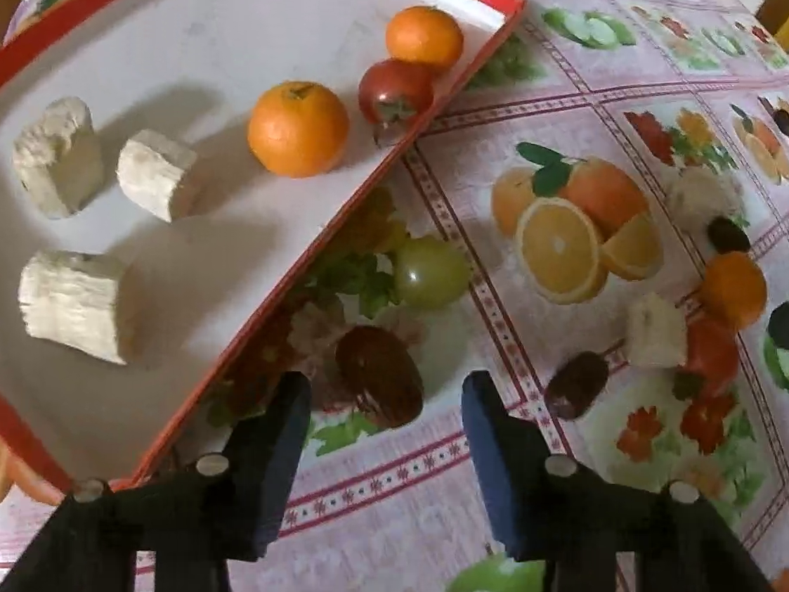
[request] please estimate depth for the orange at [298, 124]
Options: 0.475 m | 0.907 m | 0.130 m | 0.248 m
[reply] 0.130 m
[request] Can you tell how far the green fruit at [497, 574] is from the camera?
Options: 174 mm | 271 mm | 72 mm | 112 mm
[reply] 112 mm
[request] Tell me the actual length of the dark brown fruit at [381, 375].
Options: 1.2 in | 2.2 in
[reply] 1.2 in
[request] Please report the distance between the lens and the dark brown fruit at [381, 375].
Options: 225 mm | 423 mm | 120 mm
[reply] 120 mm
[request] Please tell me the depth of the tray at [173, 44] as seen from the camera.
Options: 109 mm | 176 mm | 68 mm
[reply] 176 mm
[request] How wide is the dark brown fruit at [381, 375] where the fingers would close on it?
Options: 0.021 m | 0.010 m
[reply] 0.021 m
